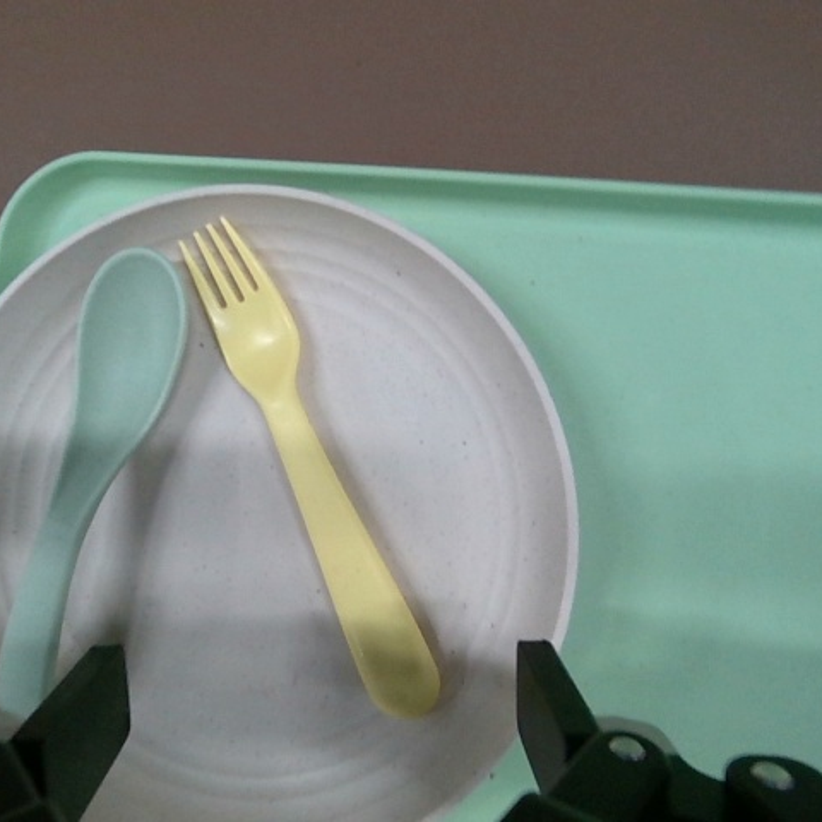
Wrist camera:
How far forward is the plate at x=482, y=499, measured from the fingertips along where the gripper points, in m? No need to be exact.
0.04
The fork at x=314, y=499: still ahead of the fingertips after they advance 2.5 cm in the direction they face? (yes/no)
Yes.
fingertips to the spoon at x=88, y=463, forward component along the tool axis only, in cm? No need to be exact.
4
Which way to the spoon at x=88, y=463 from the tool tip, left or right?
left
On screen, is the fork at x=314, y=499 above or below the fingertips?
Above.
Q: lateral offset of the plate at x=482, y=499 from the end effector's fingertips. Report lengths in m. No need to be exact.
0.05 right
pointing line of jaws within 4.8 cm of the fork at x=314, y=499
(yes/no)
Yes.
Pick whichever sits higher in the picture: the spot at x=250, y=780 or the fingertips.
The fingertips.
